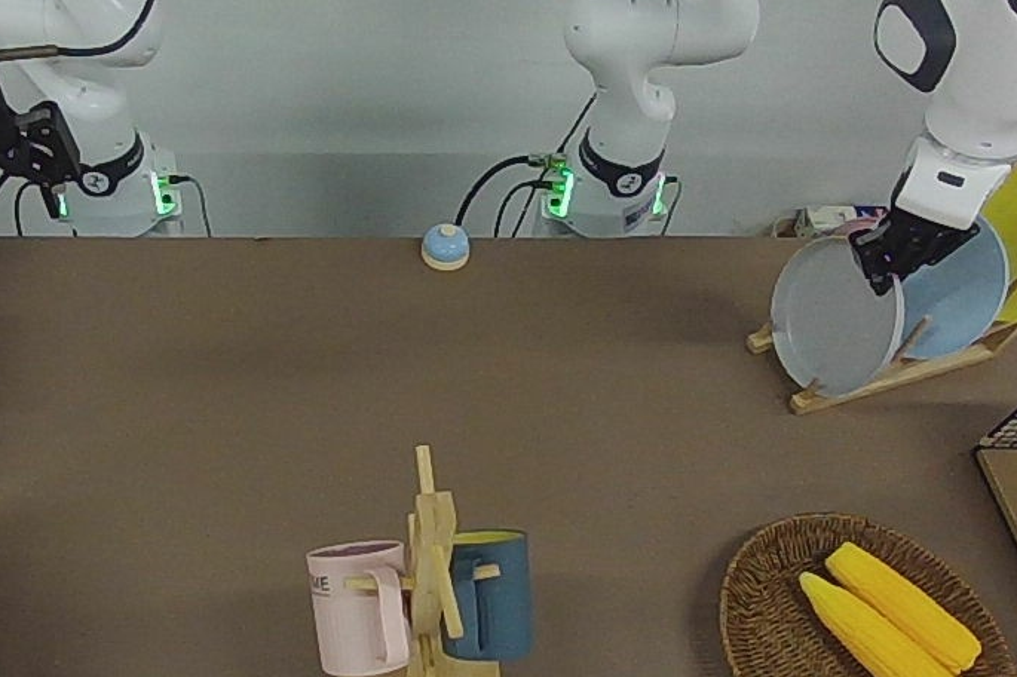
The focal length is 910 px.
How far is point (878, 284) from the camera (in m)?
0.99
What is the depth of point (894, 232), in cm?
91.3
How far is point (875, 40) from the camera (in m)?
0.84
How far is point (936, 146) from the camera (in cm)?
81.7
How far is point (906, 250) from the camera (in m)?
0.93
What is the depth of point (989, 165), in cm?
80.3
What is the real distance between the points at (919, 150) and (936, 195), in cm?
4.8
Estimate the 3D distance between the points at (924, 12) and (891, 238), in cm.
22.3
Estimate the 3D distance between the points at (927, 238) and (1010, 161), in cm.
13.5
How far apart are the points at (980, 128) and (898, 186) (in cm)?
11.7
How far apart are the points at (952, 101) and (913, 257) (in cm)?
21.3
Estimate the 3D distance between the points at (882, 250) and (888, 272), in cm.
2.5
